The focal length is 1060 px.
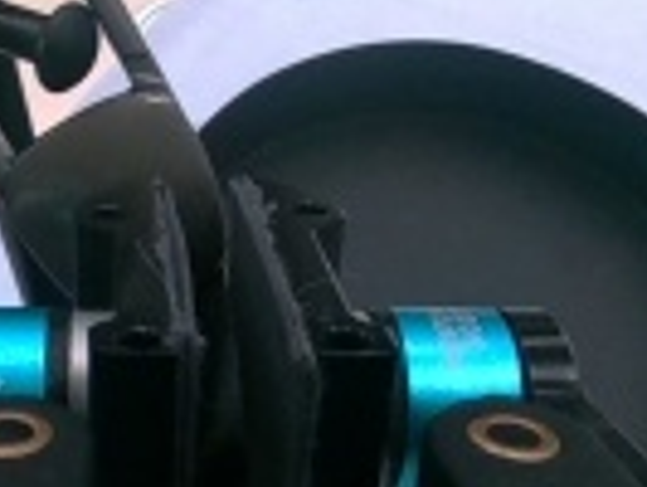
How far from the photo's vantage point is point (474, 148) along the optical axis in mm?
330

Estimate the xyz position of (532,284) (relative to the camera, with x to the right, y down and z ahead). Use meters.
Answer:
(0.055, 0.012, 0.307)

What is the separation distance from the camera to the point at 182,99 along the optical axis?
1.121 feet

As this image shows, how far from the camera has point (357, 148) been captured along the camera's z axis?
1.077 feet

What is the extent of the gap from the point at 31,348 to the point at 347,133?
248mm

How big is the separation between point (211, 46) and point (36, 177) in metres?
0.25

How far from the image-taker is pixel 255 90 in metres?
0.31

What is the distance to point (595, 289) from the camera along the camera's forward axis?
307 millimetres

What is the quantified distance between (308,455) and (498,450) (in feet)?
0.05

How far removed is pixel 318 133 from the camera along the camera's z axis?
0.33m

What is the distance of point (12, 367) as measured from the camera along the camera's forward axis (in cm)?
8.6

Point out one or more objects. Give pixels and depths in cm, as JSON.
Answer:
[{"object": "oval tray", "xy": [561, 241], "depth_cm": 31.5}]

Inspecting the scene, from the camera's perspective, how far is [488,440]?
0.252 ft

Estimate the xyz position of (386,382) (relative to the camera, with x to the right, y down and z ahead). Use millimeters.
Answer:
(4, 11, 85)
